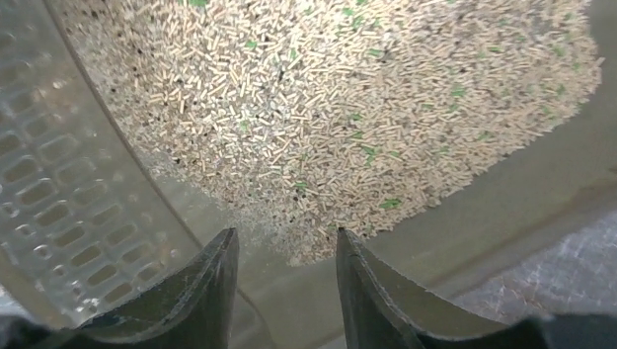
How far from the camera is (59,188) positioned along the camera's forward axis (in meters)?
0.16

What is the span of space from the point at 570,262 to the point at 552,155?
9.2cm

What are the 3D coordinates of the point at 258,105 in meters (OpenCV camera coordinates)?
(-0.028, -0.039, 0.239)

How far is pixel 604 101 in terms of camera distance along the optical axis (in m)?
0.29

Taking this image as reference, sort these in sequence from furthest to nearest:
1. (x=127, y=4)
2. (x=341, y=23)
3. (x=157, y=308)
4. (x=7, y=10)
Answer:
1. (x=341, y=23)
2. (x=127, y=4)
3. (x=7, y=10)
4. (x=157, y=308)

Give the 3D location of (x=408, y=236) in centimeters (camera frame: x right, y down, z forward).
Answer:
(6.3, 3.9, 27.0)

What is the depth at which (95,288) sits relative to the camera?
0.17m

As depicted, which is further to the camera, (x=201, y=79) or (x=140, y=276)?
(x=201, y=79)

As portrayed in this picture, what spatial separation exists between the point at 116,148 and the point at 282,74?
0.11m

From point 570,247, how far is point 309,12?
25.3 centimetres

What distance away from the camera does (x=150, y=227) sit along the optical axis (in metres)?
0.17

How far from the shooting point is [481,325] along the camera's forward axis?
7.1 centimetres

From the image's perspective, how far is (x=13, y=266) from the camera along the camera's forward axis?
15.7cm

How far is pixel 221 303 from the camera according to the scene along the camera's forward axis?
4.28 inches

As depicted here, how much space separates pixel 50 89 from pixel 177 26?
3.40 inches

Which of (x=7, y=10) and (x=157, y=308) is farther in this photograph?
(x=7, y=10)

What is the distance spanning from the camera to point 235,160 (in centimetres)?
24.3

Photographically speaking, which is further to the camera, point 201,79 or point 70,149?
point 201,79

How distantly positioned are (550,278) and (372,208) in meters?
0.16

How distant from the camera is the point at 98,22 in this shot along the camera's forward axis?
214mm

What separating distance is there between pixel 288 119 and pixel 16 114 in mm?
134

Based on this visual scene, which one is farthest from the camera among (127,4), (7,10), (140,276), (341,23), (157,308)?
(341,23)

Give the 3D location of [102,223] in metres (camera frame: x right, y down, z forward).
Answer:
(-0.083, 0.020, 0.166)
